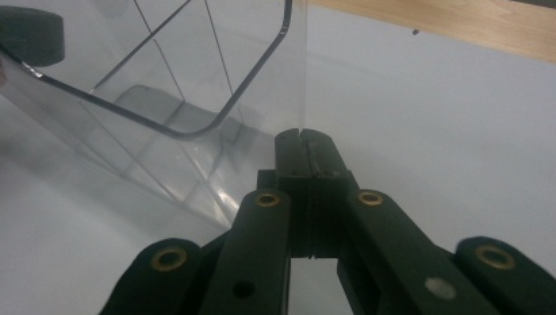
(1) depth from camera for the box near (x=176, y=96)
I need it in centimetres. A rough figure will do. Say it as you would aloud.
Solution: Twenty centimetres
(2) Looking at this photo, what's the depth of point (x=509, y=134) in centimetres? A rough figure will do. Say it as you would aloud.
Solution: Sixteen centimetres
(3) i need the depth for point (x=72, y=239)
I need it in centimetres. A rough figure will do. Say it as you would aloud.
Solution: Fifteen centimetres
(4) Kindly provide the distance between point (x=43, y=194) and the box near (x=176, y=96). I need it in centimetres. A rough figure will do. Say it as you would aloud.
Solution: Nine centimetres
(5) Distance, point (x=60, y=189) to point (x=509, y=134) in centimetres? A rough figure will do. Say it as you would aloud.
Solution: Twenty-five centimetres
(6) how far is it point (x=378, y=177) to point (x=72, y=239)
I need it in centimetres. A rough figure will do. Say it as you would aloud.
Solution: Sixteen centimetres
